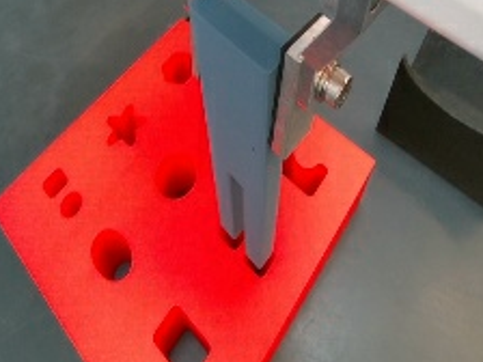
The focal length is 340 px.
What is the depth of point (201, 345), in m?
0.266
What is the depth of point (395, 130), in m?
0.327
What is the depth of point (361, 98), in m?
0.366
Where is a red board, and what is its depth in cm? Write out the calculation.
Location: (130, 179)
Opposite edges: (50, 149), (288, 323)
Size in pixels = √((288 − 50)² + (323 − 149)²) = 295 px
True size ≈ 23.1 cm
Depth = focal length × true size / size in pixels = 340 × 23.1 / 295 = 26.6 cm
